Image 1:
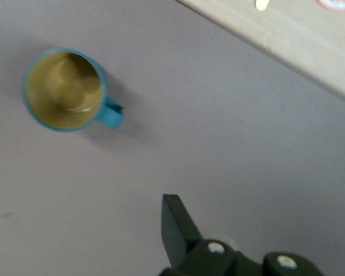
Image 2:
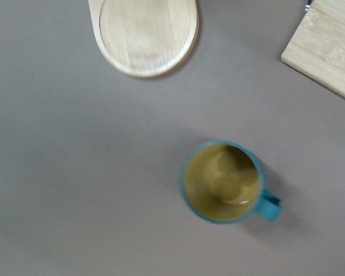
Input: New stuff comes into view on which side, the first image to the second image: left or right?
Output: left
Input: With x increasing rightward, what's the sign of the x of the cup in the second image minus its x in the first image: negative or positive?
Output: positive
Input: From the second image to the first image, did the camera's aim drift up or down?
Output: down
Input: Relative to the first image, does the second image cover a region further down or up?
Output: up
